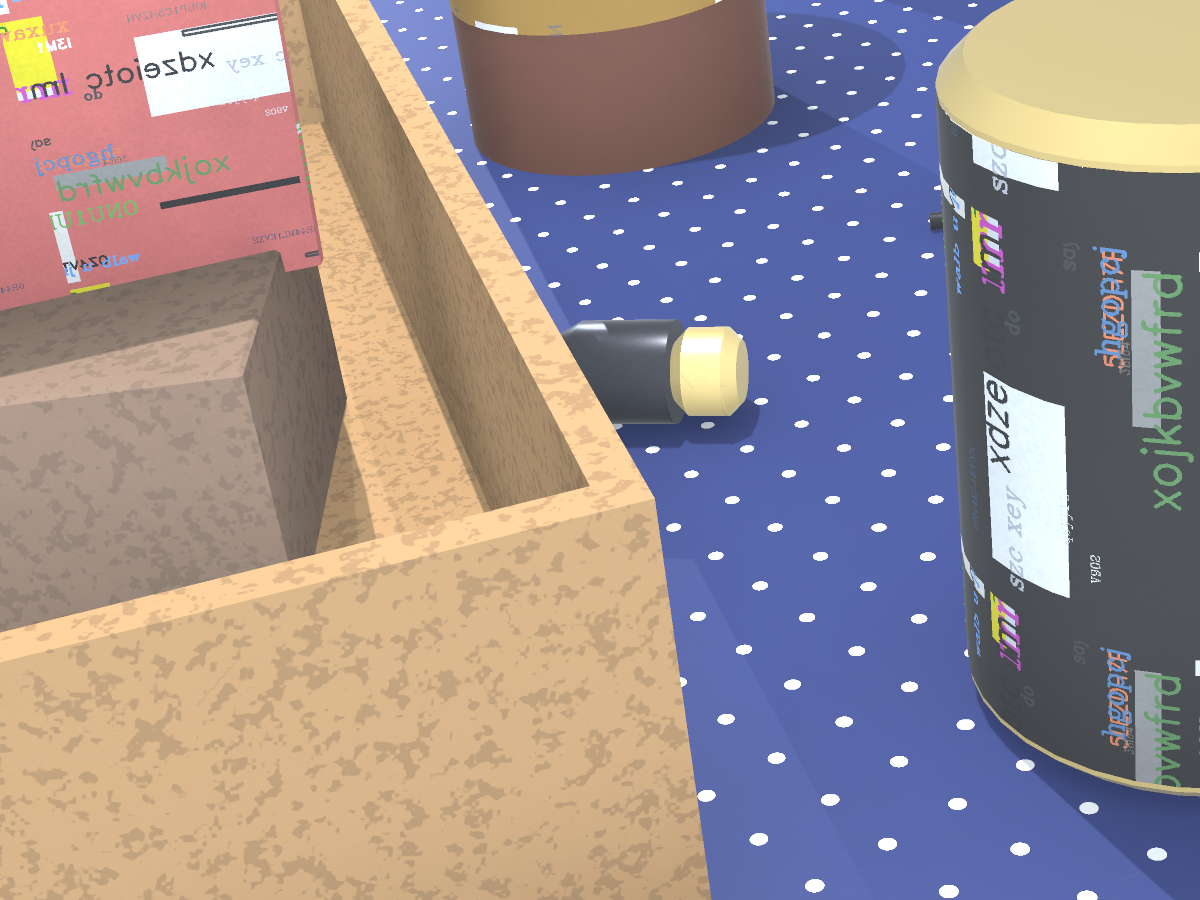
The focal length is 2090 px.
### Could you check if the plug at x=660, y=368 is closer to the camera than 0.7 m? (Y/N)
Y

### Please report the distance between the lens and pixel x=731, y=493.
Approx. 0.417 m

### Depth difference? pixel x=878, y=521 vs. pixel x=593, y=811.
Approx. 0.106 m

